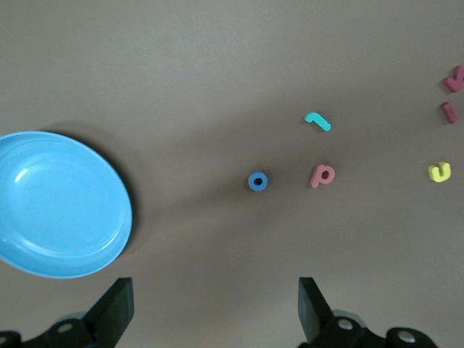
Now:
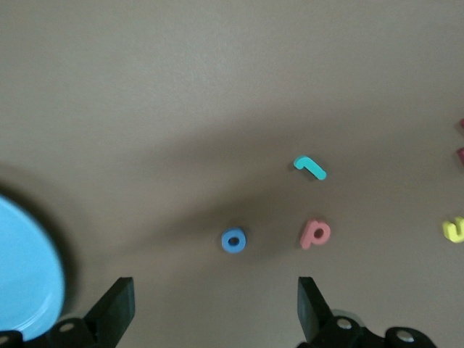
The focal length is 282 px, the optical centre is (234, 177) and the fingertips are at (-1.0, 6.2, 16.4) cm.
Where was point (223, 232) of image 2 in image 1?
[249, 174]
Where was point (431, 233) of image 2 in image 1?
[419, 176]
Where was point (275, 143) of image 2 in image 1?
[290, 102]
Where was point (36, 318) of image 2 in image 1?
[112, 241]
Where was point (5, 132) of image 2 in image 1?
[86, 98]
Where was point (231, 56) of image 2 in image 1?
[255, 33]
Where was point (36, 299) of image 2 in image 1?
[112, 225]
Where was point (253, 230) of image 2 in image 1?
[273, 172]
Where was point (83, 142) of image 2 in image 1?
[142, 105]
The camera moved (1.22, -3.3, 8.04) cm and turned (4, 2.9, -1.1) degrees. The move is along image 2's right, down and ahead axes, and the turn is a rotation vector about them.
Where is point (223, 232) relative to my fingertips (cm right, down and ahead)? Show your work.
Match in image 1: (249, 174)
Lens distortion: small
With the camera's turn undone = (249, 174) rotated by (-4, -2.9, 1.1) degrees = (235, 194)
Parallax in y = 194 - 232 = -38 px
Pixels from centre = 194 - 177 = 17 px
Depth = (focal length × move down - pixels from centre × move ahead) / parallax = (282 × (-3.3) - 17 × 8.04) / (-38) = (-930.6 - 136.68) / (-38) = -1067.28 / (-38) = 28.1 cm
Right of the camera = (x - centre x) × depth / focal length = (223 - 234) × 28.1 / 282 = -1.1 cm
Down from the camera = (y - centre y) × depth / focal length = (232 - 177) × 28.1 / 282 = 5.5 cm
Offset = (right, down, depth) - fingertips = (-1.1, 5.5, 28.1) - (-1.0, 6.2, 16.4) = (-0.1, -0.7, 11.7) cm
Would the fingertips close on that exact spot? no
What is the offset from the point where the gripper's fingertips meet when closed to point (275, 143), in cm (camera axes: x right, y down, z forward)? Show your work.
Match in image 1: (290, 102)
Lens distortion: small
With the camera's turn undone = (290, 102) rotated by (-4, -2.9, 1.1) degrees = (276, 124)
Parallax in y = 124 - 143 = -19 px
Pixels from centre = 124 - 177 = -53 px
Depth = (focal length × move down - pixels from centre × move ahead) / parallax = (282 × (-3.3) - (-53) × 8.04) / (-19) = (-930.6 - (-426.12)) / (-19) = -504.48 / (-19) = 26.6 cm
Right of the camera = (x - centre x) × depth / focal length = (275 - 234) × 26.6 / 282 = 3.9 cm
Down from the camera = (y - centre y) × depth / focal length = (143 - 177) × 26.6 / 282 = -3.2 cm
Offset = (right, down, depth) - fingertips = (3.9, -3.2, 26.6) - (-1.0, 6.2, 16.4) = (4.9, -9.4, 10.2) cm
Would the fingertips close on that exact spot? no
